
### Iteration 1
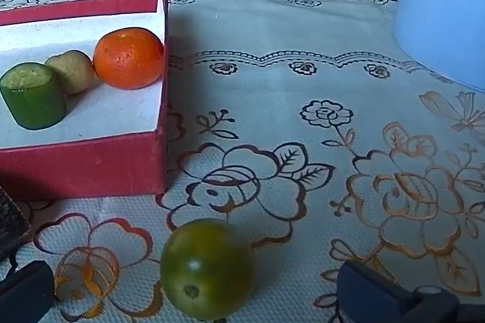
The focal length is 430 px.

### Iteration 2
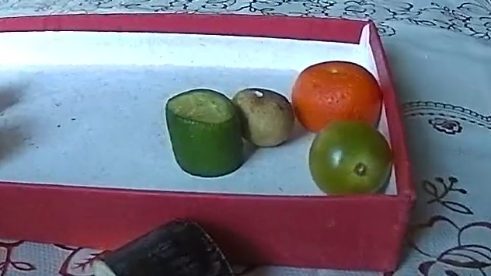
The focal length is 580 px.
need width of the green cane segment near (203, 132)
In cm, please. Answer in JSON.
{"estimate_cm": 3.1}
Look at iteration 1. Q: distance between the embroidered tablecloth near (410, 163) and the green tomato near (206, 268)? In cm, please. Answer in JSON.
{"estimate_cm": 13.0}
